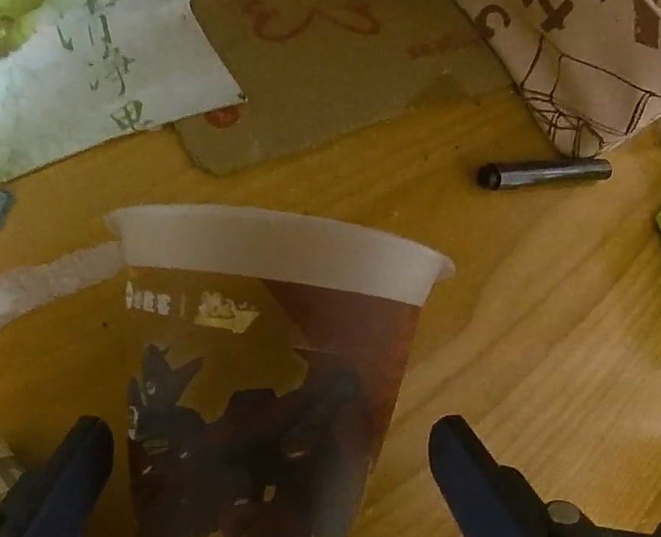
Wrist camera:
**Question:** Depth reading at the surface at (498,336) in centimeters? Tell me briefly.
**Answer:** The depth at the surface at (498,336) is 19.1 cm.

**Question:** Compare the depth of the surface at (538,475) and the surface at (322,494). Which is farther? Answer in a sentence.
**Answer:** Of the surface at (538,475) and the surface at (322,494), the one farther from the camera is the surface at (538,475).

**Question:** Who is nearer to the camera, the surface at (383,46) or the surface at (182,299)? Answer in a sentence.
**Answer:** Comparing the surface at (383,46) with the surface at (182,299), the nearer to the camera is the surface at (182,299).

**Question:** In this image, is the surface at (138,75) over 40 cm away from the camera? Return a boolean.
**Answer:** false

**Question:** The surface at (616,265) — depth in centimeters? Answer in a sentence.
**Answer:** From the viewpoint of this photo, the surface at (616,265) is 23.4 cm away.

